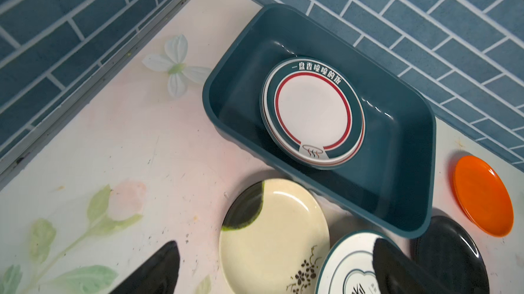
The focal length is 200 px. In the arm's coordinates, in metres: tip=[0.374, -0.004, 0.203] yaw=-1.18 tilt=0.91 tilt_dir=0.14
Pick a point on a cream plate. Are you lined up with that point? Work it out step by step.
Cream plate: at (274, 233)
Going straight down, the gripper lands at: (228, 233)
Offset right in the picture ≈ 0.062 m
Offset up in the picture ≈ -0.001 m
Picture right, in the arm's axes = (cos(yaw), sin(yaw)) = (cos(-1.18), sin(-1.18)) = (0.381, -0.925)
Picture up, in the arm's axes = (-sin(yaw), cos(yaw)) = (0.925, 0.381)
Move = offset right · picture right + offset up · picture up = 0.062 · (0.381, -0.925) + (-0.001) · (0.925, 0.381) = (0.023, -0.058) m
Goal = tip + move = (0.374, -0.004) + (0.023, -0.058) = (0.397, -0.062) m
Length of the move = √(0.023² + (-0.058)²) = 0.062 m
Lined up (within 0.02 m)? 0.062 ≥ 0.02, so no
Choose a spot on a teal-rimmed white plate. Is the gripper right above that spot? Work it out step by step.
Teal-rimmed white plate: at (311, 105)
Going straight down, the gripper lands at: (228, 233)
Offset right in the picture ≈ 0.122 m
Offset up in the picture ≈ 0.186 m
Picture right, in the arm's axes = (cos(yaw), sin(yaw)) = (cos(-1.18), sin(-1.18)) = (0.381, -0.925)
Picture up, in the arm's axes = (-sin(yaw), cos(yaw)) = (0.925, 0.381)
Move = offset right · picture right + offset up · picture up = 0.122 · (0.381, -0.925) + 0.186 · (0.925, 0.381) = (0.219, -0.042) m
Goal = tip + move = (0.374, -0.004) + (0.219, -0.042) = (0.593, -0.046) m
Length of the move = √(0.219² + (-0.042)²) = 0.223 m
Lined up (within 0.02 m)? 0.223 ≥ 0.02, so no
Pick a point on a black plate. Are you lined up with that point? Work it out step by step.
Black plate: at (446, 254)
Going straight down, the gripper lands at: (228, 233)
Offset right in the picture ≈ 0.378 m
Offset up in the picture ≈ -0.036 m
Picture right, in the arm's axes = (cos(yaw), sin(yaw)) = (cos(-1.18), sin(-1.18)) = (0.381, -0.925)
Picture up, in the arm's axes = (-sin(yaw), cos(yaw)) = (0.925, 0.381)
Move = offset right · picture right + offset up · picture up = 0.378 · (0.381, -0.925) + (-0.036) · (0.925, 0.381) = (0.111, -0.363) m
Goal = tip + move = (0.374, -0.004) + (0.111, -0.363) = (0.485, -0.367) m
Length of the move = √(0.111² + (-0.363)²) = 0.380 m
Lined up (within 0.02 m)? 0.380 ≥ 0.02, so no
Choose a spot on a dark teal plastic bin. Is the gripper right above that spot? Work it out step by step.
Dark teal plastic bin: at (381, 185)
Going straight down, the gripper lands at: (228, 233)
Offset right in the picture ≈ 0.264 m
Offset up in the picture ≈ 0.069 m
Picture right, in the arm's axes = (cos(yaw), sin(yaw)) = (cos(-1.18), sin(-1.18)) = (0.381, -0.925)
Picture up, in the arm's axes = (-sin(yaw), cos(yaw)) = (0.925, 0.381)
Move = offset right · picture right + offset up · picture up = 0.264 · (0.381, -0.925) + 0.069 · (0.925, 0.381) = (0.164, -0.218) m
Goal = tip + move = (0.374, -0.004) + (0.164, -0.218) = (0.538, -0.222) m
Length of the move = √(0.164² + (-0.218)²) = 0.273 m
Lined up (within 0.02 m)? 0.273 ≥ 0.02, so no
